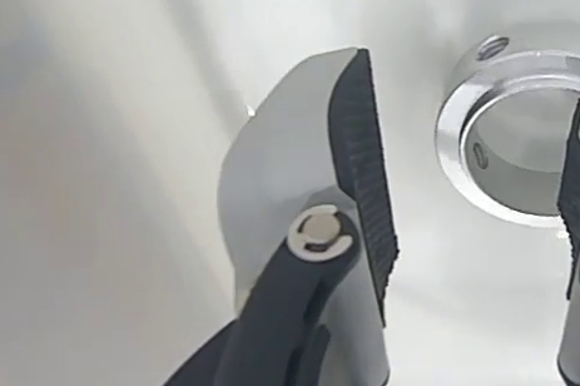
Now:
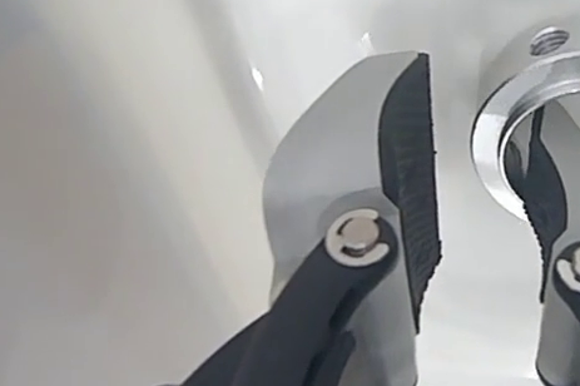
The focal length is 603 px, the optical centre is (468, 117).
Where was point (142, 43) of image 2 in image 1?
[141, 67]
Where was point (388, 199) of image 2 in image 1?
[345, 194]
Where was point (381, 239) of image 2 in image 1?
[343, 233]
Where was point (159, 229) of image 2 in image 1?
[163, 239]
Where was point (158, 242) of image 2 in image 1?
[162, 251]
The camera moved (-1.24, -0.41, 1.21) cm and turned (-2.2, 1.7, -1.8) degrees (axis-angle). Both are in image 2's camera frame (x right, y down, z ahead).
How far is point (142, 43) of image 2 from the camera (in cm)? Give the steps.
Match in image 1: (141, 67)
Lens distortion: too large to triangulate
Depth by eye ≈ 13.1 cm
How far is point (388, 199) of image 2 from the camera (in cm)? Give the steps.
Match in image 1: (345, 194)
Lens distortion: small
Corrected for the turn = (345, 194) rotated by (2.2, -1.7, 1.8) degrees = (325, 167)
Parallax in x = 325 − 388 = -63 px
Pixels from centre = 325 − 468 = -143 px
Depth = (focal length × move right − pixels from centre × move ahead) / parallax = (603 × (-1.24) − (-143) × 1.21) / (-63) = (-747.72 − (-173.03)) / (-63) = -574.69 / (-63) = 9.1 cm
